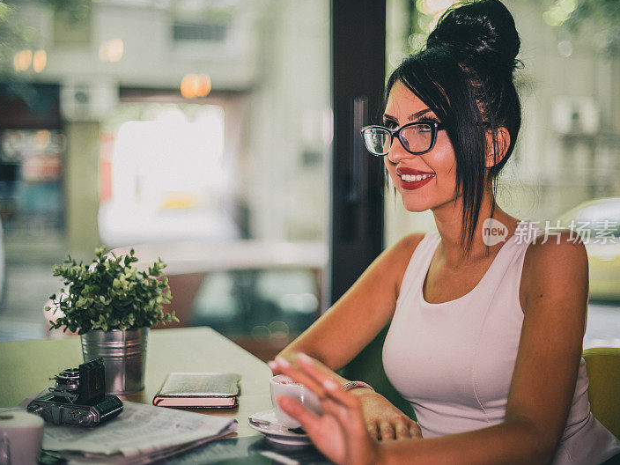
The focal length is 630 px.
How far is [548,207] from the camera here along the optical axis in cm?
262

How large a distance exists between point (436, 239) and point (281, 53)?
8.34ft

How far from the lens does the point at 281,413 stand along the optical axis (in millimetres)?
1143

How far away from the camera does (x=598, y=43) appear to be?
8.73 feet

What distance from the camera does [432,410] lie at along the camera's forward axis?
1.42 meters

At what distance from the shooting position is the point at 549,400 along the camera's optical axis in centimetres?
113

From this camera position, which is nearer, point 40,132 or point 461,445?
point 461,445

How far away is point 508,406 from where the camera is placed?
3.76ft

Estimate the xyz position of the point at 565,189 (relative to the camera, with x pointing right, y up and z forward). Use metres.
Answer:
(1.10, 0.18, 2.67)

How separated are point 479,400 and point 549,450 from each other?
0.23 metres

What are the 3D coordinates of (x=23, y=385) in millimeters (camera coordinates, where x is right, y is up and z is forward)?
(-680, -362, 1502)

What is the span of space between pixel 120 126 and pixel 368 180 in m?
1.65

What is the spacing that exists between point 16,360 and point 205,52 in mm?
2459

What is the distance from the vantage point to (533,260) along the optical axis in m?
1.30

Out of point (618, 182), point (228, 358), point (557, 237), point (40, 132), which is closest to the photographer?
point (557, 237)

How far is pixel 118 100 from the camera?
3.52 meters

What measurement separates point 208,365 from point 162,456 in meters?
0.70

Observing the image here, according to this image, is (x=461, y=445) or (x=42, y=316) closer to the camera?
(x=461, y=445)

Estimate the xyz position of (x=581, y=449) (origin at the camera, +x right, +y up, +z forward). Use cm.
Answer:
(56, -45, 127)

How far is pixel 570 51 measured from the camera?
2.65 meters

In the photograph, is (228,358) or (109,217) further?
(109,217)

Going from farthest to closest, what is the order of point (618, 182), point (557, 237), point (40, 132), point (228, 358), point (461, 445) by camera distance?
1. point (40, 132)
2. point (618, 182)
3. point (228, 358)
4. point (557, 237)
5. point (461, 445)

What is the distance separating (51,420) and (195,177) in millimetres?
2787
